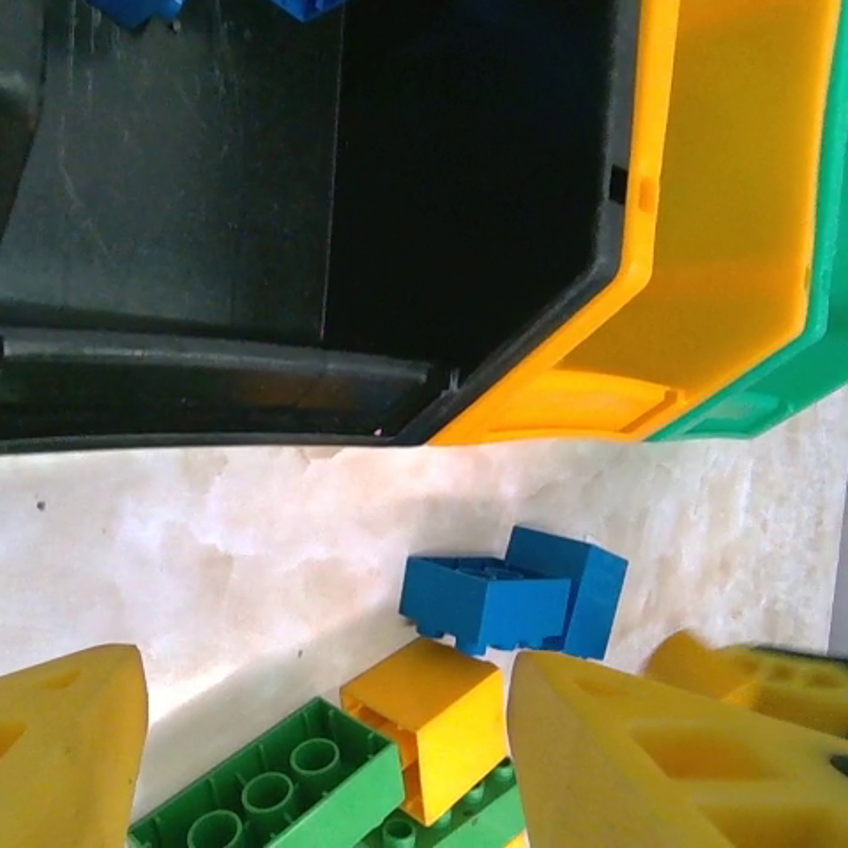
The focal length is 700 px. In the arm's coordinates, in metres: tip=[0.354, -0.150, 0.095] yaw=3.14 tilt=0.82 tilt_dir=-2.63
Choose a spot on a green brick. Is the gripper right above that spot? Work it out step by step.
Green brick: pixel (317, 781)
Where the gripper would land: (80, 560)
Gap right in the picture ≈ 0.051 m
Gap up in the picture ≈ -0.063 m
Picture right, in the arm's axes = (cos(yaw), sin(yaw)) = (cos(3.14), sin(3.14)) = (-1.000, 0.002)
Picture up, in the arm's axes = (-sin(yaw), cos(yaw)) = (-0.002, -1.000)
Move = gap right × picture right + gap up × picture up = 0.051 × (-1.000, 0.002) + (-0.063) × (-0.002, -1.000) = (-0.051, 0.063) m
Target = tip + move = (0.354, -0.150) + (-0.051, 0.063) = (0.303, -0.087) m
Distance to move = √((-0.051)² + 0.063²) = 0.081 m
Lined up (within 0.02 m)? 0.081 ≥ 0.02, so no
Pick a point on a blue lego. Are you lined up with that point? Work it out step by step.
Blue lego: pixel (472, 599)
Where the gripper would land: (80, 560)
Gap right in the picture ≈ 0.106 m
Gap up in the picture ≈ -0.026 m
Picture right, in the arm's axes = (cos(yaw), sin(yaw)) = (cos(3.14), sin(3.14)) = (-1.000, 0.002)
Picture up, in the arm's axes = (-sin(yaw), cos(yaw)) = (-0.002, -1.000)
Move = gap right × picture right + gap up × picture up = 0.106 × (-1.000, 0.002) + (-0.026) × (-0.002, -1.000) = (-0.106, 0.026) m
Target = tip + move = (0.354, -0.150) + (-0.106, 0.026) = (0.248, -0.124) m
Distance to move = √((-0.106)² + 0.026²) = 0.109 m
Lined up (within 0.02 m)? 0.109 ≥ 0.02, so no
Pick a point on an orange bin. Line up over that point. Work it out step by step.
Orange bin: pixel (684, 322)
Where the gripper would land: (80, 560)
Gap right in the picture ≈ 0.189 m
Gap up in the picture ≈ 0.058 m
Picture right, in the arm's axes = (cos(yaw), sin(yaw)) = (cos(3.14), sin(3.14)) = (-1.000, 0.002)
Picture up, in the arm's axes = (-sin(yaw), cos(yaw)) = (-0.002, -1.000)
Move = gap right × picture right + gap up × picture up = 0.189 × (-1.000, 0.002) + 0.058 × (-0.002, -1.000) = (-0.189, -0.058) m
Target = tip + move = (0.354, -0.150) + (-0.189, -0.058) = (0.165, -0.208) m
Distance to move = √((-0.189)² + (-0.058)²) = 0.198 m
Lined up already (within 0.02 m)? 0.198 ≥ 0.02, so no
